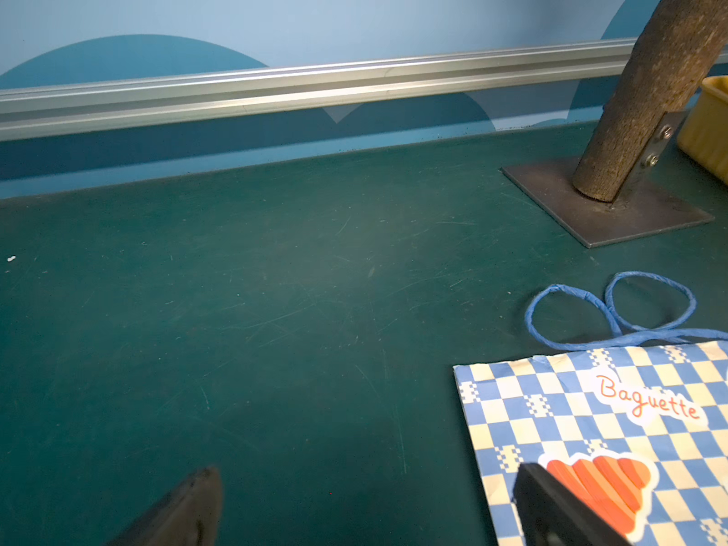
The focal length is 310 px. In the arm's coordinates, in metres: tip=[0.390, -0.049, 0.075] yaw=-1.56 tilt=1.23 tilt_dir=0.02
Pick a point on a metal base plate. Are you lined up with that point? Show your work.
Metal base plate: pixel (653, 211)
Going straight down, the gripper lands at: (373, 506)
Offset right in the picture ≈ 0.254 m
Offset up in the picture ≈ 0.207 m
Picture right, in the arm's axes = (cos(yaw), sin(yaw)) = (cos(-1.56), sin(-1.56)) = (0.011, -1.000)
Picture up, in the arm's axes = (-sin(yaw), cos(yaw)) = (1.000, 0.011)
Move = offset right * picture right + offset up * picture up = 0.254 * (0.011, -1.000) + 0.207 * (1.000, 0.011) = (0.210, -0.252) m
New position = tip + move = (0.390, -0.049) + (0.210, -0.252) = (0.600, -0.301) m
Distance to move = sqrt(0.210^2 + (-0.252)^2) = 0.328 m
Lined up (within 0.02 m)? 0.328 >= 0.02, so no
